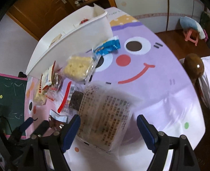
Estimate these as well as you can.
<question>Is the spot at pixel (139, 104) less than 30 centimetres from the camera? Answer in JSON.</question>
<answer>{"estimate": true}</answer>
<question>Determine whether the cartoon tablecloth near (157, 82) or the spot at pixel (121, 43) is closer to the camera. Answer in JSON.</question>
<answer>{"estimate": "cartoon tablecloth near (157, 82)"}</answer>
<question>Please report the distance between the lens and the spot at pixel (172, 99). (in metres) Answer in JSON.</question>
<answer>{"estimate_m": 0.119}</answer>
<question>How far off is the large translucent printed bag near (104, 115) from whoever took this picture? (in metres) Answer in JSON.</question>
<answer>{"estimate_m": 0.110}</answer>
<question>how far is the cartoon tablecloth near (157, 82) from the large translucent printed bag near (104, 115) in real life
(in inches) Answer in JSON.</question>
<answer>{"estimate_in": 4.5}</answer>
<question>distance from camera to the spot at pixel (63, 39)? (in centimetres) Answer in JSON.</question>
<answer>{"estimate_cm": 16.7}</answer>
